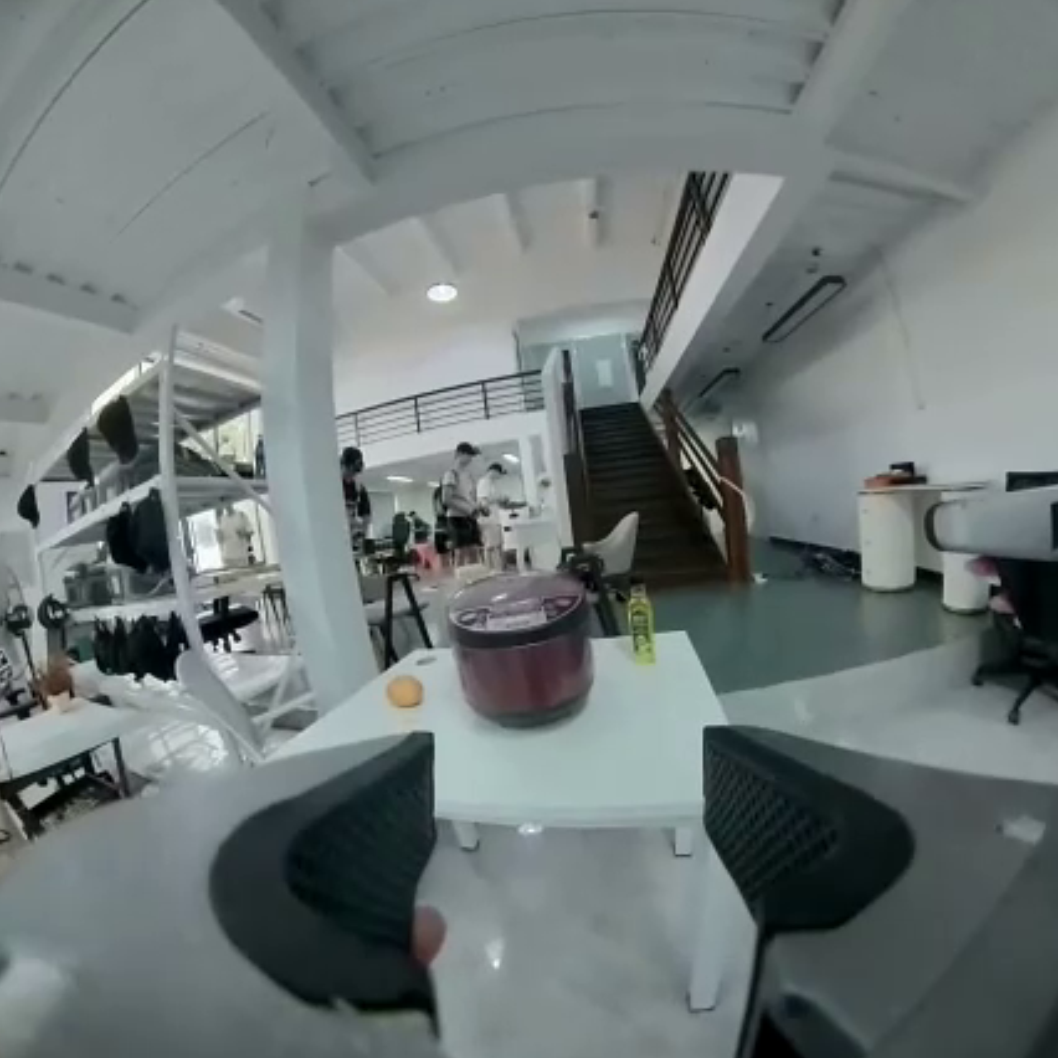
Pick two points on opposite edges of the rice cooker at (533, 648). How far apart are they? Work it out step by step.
Physical span ≈ 21.6 cm
Endpoints: (453, 656), (589, 644)
Span in pixels = √((589 − 453)² + (656 − 644)²) = 137 px
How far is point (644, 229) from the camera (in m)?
5.470
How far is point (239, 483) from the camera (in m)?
1.202
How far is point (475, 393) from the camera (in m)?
6.567
